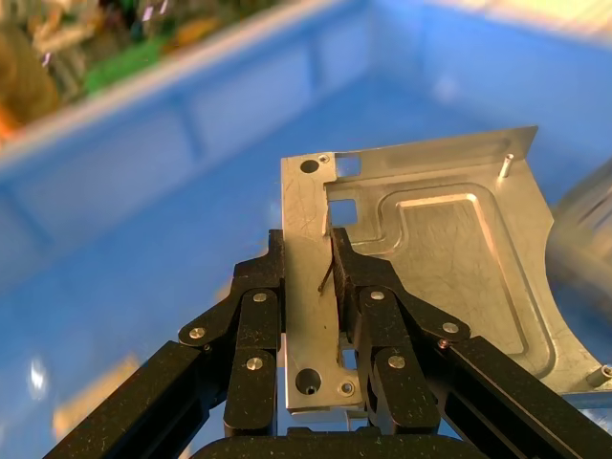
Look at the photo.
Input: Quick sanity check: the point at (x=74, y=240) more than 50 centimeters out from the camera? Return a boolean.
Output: false
